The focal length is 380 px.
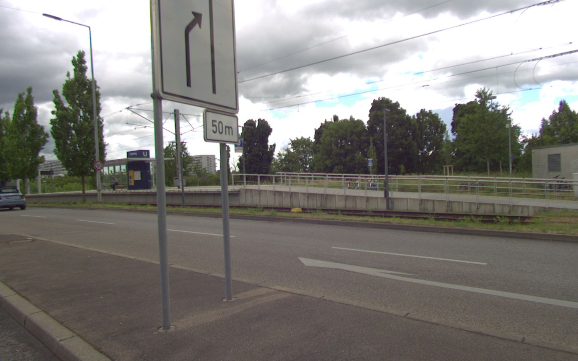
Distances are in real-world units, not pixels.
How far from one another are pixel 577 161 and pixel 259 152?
1568 inches

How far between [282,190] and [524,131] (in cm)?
2367

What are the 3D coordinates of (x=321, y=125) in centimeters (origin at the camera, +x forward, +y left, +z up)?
(5080, -441, 725)

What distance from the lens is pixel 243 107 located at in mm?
4419

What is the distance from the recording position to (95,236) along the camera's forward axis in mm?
11003

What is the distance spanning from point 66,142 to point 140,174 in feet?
31.2

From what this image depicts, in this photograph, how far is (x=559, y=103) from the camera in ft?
134

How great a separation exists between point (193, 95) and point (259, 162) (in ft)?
182

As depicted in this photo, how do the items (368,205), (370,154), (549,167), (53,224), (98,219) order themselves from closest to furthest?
(53,224) → (98,219) → (368,205) → (549,167) → (370,154)

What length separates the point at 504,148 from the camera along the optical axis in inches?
1161

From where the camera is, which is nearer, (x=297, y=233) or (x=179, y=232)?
(x=297, y=233)

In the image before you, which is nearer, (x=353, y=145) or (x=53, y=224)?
(x=53, y=224)

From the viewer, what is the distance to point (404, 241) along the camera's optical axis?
347 inches

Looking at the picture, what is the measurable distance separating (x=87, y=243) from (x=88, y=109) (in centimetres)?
1951

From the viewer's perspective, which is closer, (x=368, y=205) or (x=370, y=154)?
(x=368, y=205)

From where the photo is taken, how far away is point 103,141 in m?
26.7

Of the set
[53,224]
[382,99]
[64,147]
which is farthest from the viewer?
[382,99]

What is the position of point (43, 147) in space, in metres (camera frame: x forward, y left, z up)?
(33.60, 21.73, 2.87)

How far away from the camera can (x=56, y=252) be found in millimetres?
7354

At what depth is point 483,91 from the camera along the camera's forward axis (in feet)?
99.4

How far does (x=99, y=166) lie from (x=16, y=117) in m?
14.6

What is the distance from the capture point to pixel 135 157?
1371 inches

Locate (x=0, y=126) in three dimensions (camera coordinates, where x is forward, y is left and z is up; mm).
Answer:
(35822, 27200, 4909)
